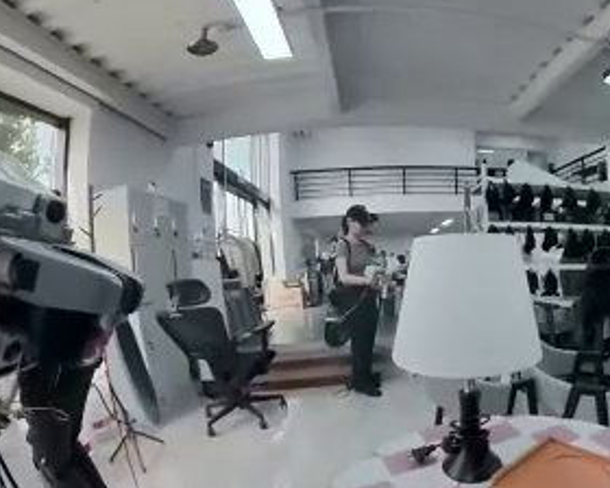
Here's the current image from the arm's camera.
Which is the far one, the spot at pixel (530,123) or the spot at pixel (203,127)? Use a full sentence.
Of the spot at pixel (530,123) and the spot at pixel (203,127), the camera is farther from the spot at pixel (203,127).

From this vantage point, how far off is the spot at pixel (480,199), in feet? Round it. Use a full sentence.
The range from the camera to the spot at pixel (480,199) is 10 ft.

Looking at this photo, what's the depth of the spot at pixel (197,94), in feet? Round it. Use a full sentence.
Relative to the camera, the spot at pixel (197,94) sits at a depth of 12 ft.

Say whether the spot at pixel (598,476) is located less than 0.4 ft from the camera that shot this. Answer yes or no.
no

